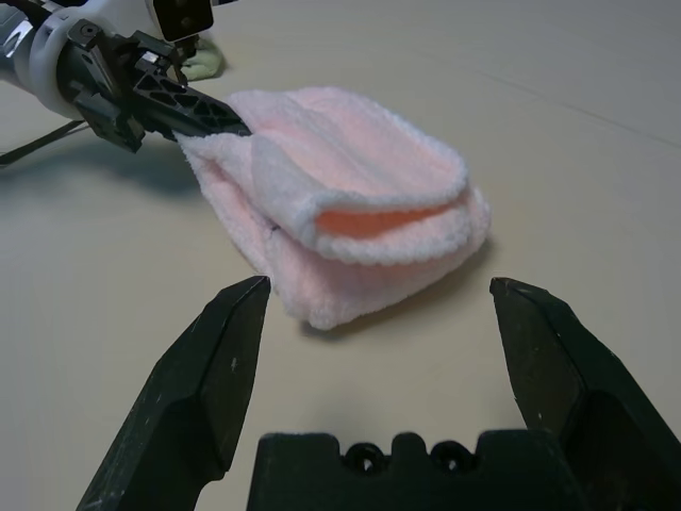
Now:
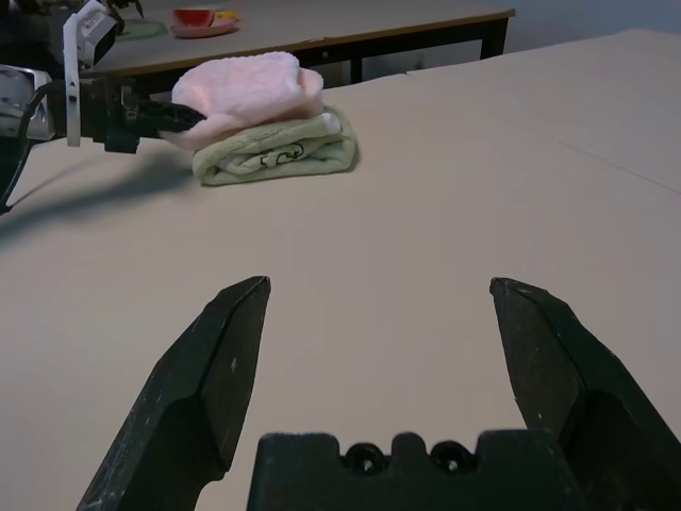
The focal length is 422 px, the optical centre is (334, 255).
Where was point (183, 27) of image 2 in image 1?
out of view
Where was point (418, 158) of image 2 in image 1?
[291, 57]
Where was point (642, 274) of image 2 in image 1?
[493, 141]
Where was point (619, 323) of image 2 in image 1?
[474, 180]
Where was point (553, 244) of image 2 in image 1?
[420, 123]
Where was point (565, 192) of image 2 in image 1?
[431, 80]
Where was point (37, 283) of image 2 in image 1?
out of view
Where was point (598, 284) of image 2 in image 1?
[457, 152]
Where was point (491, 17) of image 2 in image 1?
out of view
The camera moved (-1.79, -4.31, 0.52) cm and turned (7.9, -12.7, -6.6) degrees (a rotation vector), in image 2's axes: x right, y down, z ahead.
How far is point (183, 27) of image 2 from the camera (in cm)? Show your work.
Same point in image 1: out of view, so can't triangulate
Depth by eye ~ 154.0 cm
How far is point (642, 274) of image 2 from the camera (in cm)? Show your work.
Same point in image 1: (493, 141)
Lens distortion: small
With the camera's turn undone = (493, 141) rotated by (-7.9, 12.7, 6.6) degrees = (616, 218)
Shift in y = 218 - 274 = -56 px
Pixels from centre = 218 - 255 = -37 px
Depth = (focal length * move down - pixels from centre * move ahead) / shift = (422 * (-4.31) - (-37) * 0.52) / (-56) = (-1818.82 - (-19.24)) / (-56) = -1799.58 / (-56) = 32.1 cm
